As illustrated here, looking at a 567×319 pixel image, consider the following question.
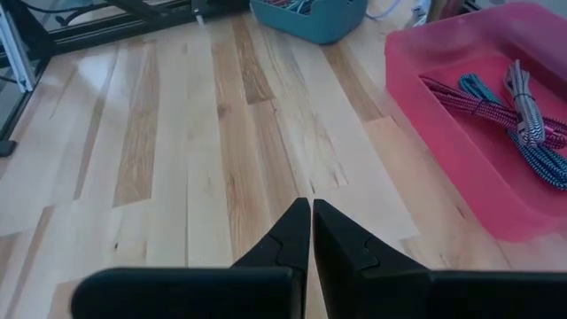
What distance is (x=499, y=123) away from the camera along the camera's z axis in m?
0.308

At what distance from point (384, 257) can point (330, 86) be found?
0.366 m

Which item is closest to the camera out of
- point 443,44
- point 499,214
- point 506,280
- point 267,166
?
point 506,280

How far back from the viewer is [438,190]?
0.947 ft

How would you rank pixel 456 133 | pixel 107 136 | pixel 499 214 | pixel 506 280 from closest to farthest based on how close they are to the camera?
pixel 506 280 → pixel 499 214 → pixel 456 133 → pixel 107 136

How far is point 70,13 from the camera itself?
2.111 ft

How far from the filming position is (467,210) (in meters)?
0.270

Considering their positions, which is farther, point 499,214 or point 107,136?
point 107,136

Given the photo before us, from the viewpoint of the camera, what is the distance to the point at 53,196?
353mm

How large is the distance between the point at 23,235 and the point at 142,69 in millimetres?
302

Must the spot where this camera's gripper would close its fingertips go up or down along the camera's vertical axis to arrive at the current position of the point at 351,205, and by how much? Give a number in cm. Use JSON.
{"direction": "down", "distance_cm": 2.6}

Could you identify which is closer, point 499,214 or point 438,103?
point 499,214

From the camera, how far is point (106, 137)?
40.4 cm

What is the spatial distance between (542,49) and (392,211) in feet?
0.914

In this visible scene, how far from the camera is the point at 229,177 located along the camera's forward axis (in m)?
0.334

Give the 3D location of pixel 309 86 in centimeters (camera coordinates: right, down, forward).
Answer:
(3.6, -10.6, 41.1)

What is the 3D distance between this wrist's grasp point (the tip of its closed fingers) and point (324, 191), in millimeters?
200

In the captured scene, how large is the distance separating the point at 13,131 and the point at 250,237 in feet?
1.412

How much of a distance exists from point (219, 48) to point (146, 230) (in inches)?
13.32

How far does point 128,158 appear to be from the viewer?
0.374 m

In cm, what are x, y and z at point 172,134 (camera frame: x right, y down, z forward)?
(-15.1, -3.7, 39.0)

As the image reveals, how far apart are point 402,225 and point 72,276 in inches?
12.97

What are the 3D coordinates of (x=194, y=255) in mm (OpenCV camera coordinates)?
(-88, 93, 283)

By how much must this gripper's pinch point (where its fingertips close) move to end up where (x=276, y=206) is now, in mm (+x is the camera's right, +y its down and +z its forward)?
(-18, 28, 194)

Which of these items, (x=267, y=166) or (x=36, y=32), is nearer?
(x=267, y=166)

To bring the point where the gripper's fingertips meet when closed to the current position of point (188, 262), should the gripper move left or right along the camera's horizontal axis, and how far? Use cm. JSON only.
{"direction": "left", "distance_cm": 10.3}

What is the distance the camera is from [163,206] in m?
0.323
